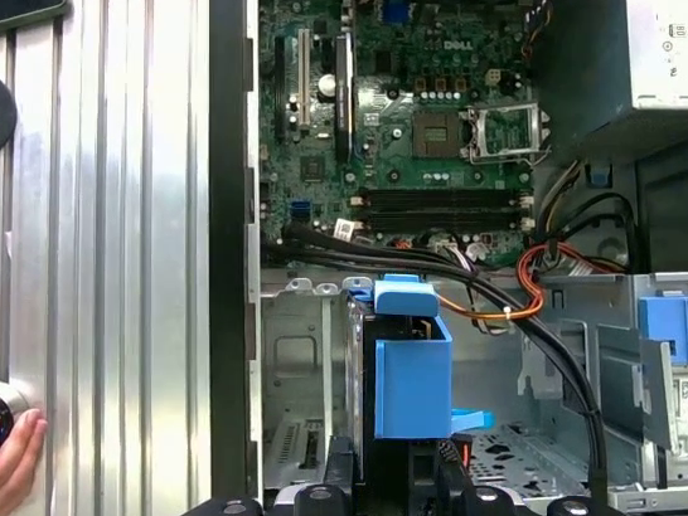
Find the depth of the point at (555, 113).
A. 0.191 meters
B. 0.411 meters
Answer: B.
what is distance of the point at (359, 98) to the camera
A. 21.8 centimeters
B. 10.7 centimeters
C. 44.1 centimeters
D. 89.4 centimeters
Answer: C.
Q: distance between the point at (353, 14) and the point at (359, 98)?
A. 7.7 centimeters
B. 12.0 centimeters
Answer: A.
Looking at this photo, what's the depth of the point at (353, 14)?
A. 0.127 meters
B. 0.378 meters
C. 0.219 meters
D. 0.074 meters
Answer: B.
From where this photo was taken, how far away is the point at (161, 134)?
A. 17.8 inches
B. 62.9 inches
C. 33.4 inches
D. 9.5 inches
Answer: A.
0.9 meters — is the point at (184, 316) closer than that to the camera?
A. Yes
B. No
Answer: A.
